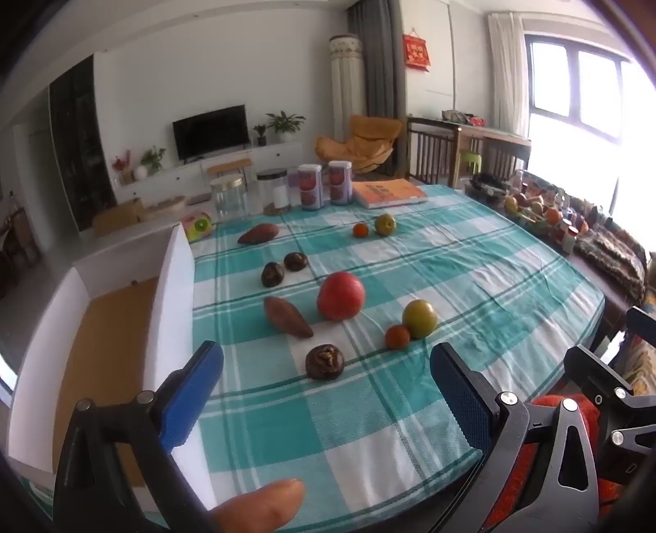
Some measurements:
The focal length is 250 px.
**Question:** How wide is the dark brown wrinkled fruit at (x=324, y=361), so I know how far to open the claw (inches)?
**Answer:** That'd be about 1.8 inches.

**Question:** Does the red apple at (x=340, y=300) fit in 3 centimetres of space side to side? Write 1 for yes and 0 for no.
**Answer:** 0

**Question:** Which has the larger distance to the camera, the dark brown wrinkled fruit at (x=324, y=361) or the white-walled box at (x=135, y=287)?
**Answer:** That would be the white-walled box.

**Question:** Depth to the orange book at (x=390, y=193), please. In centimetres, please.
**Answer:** Its depth is about 70.2 centimetres.

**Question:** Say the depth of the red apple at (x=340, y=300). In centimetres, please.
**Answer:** Approximately 32.7 centimetres.

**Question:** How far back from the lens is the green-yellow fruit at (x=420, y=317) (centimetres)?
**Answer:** Somewhere near 30.7 centimetres.

